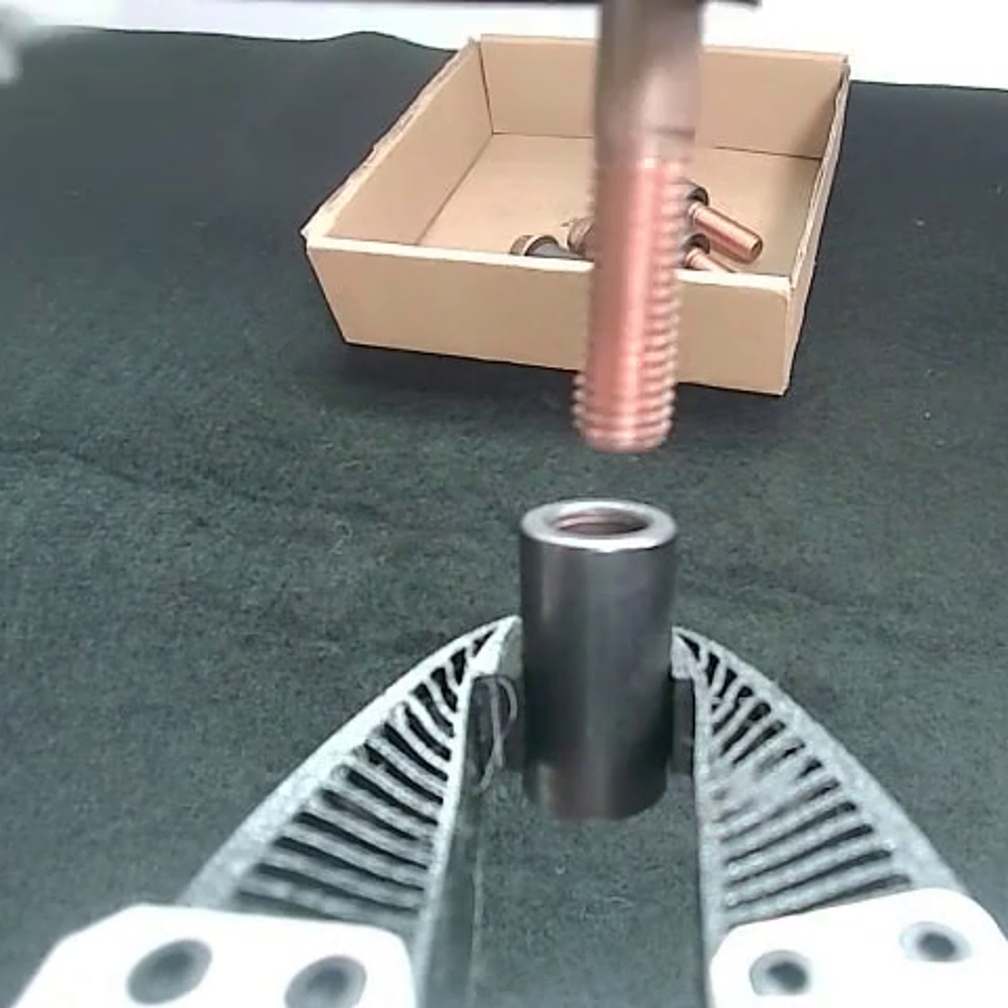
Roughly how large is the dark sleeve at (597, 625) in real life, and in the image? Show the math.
Physical size ≈ 4.0 cm
Edge pixels: (597, 500), (597, 817)
Apparent size = 817 − 500 = 317 px
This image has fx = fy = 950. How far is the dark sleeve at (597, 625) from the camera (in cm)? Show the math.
Depth = focal length × physical size / apparent size = 950 × 4.0 / 317 = 12.0 cm
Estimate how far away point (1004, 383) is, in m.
0.310
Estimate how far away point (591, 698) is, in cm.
11.7
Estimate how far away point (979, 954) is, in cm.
7.7
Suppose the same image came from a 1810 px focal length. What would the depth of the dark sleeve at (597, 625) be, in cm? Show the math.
Depth = focal length × physical size / apparent size = 1810 × 4.0 / 317 = 22.8 cm
